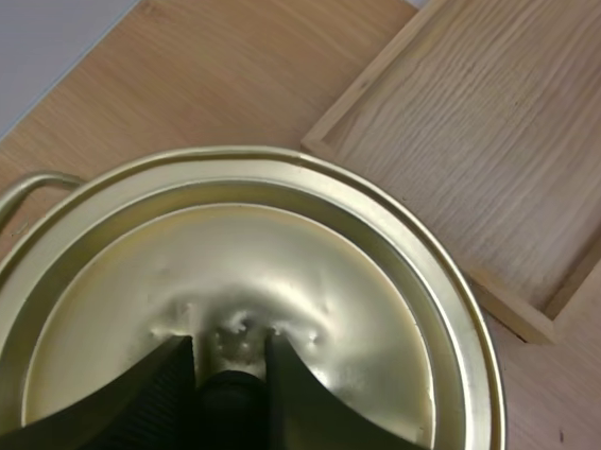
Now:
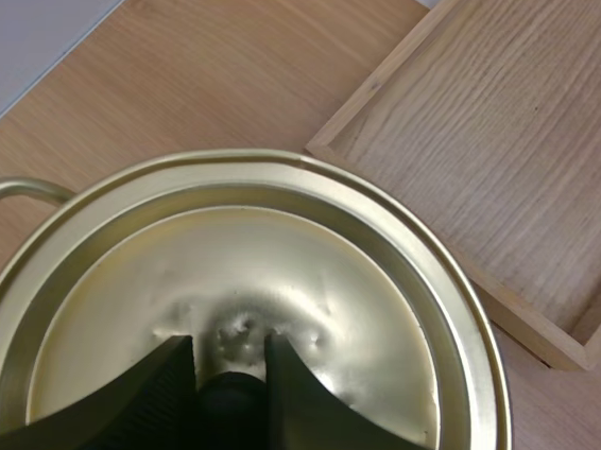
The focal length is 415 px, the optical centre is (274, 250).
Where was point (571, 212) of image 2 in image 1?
[547, 200]
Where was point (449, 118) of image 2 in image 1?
[435, 113]
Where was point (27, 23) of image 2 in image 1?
[45, 29]
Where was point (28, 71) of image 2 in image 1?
[47, 74]
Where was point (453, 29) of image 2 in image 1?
[440, 29]
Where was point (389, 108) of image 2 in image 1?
[379, 105]
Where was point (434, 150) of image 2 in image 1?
[421, 143]
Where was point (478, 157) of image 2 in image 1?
[461, 149]
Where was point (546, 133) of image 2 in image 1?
[525, 126]
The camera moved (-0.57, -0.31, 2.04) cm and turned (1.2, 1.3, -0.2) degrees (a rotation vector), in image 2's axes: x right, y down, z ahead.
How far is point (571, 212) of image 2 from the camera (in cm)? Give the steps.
In image 1: (547, 200)
Lens distortion: small
Without the rotation = (547, 200) rotated by (-1.2, -1.3, 0.2) degrees = (533, 210)
Shift in x = 533 - 571 = -38 px
Pixels from centre = 533 - 274 = 259 px
Depth = (focal length * move right - pixels from centre * move ahead) / shift = (415 * (-0.57) - 259 * 2.04) / (-38) = (-236.55 - 528.36) / (-38) = -764.91 / (-38) = 20.1 cm
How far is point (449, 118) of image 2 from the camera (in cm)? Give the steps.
In image 1: (435, 113)
Lens distortion: small
Without the rotation = (435, 113) rotated by (-1.2, -1.3, 0.2) degrees = (424, 124)
Shift in x = 424 - 449 = -25 px
Pixels from centre = 424 - 274 = 150 px
Depth = (focal length * move right - pixels from centre * move ahead) / shift = (415 * (-0.57) - 150 * 2.04) / (-25) = (-236.55 - 306) / (-25) = -542.55 / (-25) = 21.7 cm
